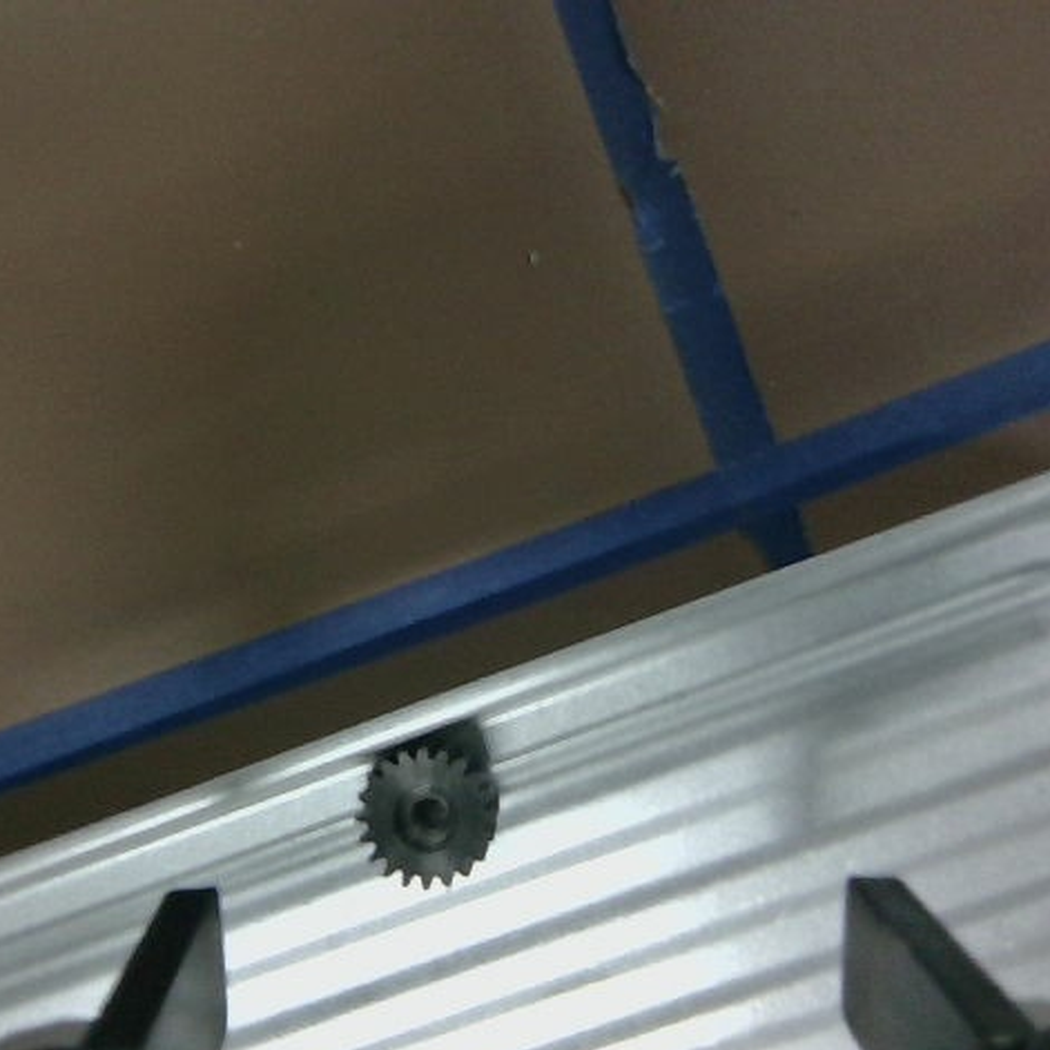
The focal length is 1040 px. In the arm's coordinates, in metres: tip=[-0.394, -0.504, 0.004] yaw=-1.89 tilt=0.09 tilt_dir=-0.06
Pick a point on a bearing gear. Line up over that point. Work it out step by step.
Bearing gear: at (424, 814)
Going straight down, the gripper lands at: (524, 884)
Offset right in the picture ≈ -0.016 m
Offset up in the picture ≈ 0.013 m
Picture right, in the arm's axes = (cos(yaw), sin(yaw)) = (cos(-1.89), sin(-1.89)) = (-0.314, -0.949)
Picture up, in the arm's axes = (-sin(yaw), cos(yaw)) = (0.949, -0.314)
Move = offset right * picture right + offset up * picture up = -0.016 * (-0.314, -0.949) + 0.013 * (0.949, -0.314) = (0.017, 0.011) m
Goal = tip + move = (-0.394, -0.504) + (0.017, 0.011) = (-0.377, -0.493) m
Length of the move = sqrt(0.017^2 + 0.011^2) = 0.02025 m
Lined up before the move (within 0.02 m)? 0.02025 >= 0.02, so no
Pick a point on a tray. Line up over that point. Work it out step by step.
Tray: at (984, 547)
Going straight down, the gripper lands at: (524, 884)
Offset right in the picture ≈ 0.072 m
Offset up in the picture ≈ 0.053 m
Picture right, in the arm's axes = (cos(yaw), sin(yaw)) = (cos(-1.89), sin(-1.89)) = (-0.314, -0.949)
Picture up, in the arm's axes = (-sin(yaw), cos(yaw)) = (0.949, -0.314)
Move = offset right * picture right + offset up * picture up = 0.072 * (-0.314, -0.949) + 0.053 * (0.949, -0.314) = (0.028, -0.085) m
Goal = tip + move = (-0.394, -0.504) + (0.028, -0.085) = (-0.366, -0.589) m
Length of the move = sqrt(0.028^2 + (-0.085)^2) = 0.089 m
Lined up before the move (within 0.02 m)? 0.089 >= 0.02, so no
